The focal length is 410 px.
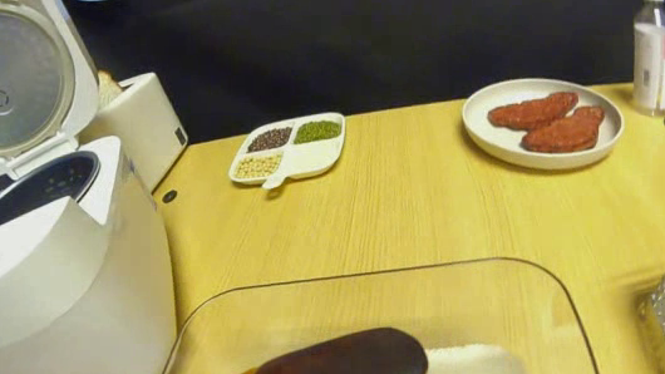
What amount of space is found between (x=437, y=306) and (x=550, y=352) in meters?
0.09

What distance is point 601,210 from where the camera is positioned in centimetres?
31.9

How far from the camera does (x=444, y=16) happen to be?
23.24 inches

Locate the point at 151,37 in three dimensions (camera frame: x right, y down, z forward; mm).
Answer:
(-311, -303, 613)

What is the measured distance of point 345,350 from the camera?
75mm

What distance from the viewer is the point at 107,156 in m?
0.33

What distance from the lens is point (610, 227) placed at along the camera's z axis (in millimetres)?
298

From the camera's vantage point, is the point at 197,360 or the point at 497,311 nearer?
the point at 497,311

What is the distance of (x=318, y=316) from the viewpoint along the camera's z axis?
0.30 meters

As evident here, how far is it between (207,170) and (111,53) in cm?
34.3

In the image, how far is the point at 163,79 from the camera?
66.9 cm

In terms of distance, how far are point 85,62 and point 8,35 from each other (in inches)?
3.91

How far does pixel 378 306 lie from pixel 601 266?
190 mm

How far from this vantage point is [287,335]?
0.963 ft

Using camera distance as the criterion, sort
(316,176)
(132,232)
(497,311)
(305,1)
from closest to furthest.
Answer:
(497,311) → (132,232) → (316,176) → (305,1)

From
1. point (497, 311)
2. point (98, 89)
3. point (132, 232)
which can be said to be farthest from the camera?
point (98, 89)

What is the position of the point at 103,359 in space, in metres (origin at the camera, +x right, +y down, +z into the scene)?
(-0.151, 0.132, 0.216)

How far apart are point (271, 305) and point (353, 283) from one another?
0.236 feet

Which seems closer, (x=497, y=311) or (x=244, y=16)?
(x=497, y=311)

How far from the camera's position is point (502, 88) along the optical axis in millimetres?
514

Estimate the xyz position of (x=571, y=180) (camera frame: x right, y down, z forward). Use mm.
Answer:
(249, -9, 366)

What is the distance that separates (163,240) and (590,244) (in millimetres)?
394

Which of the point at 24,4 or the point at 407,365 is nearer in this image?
the point at 407,365
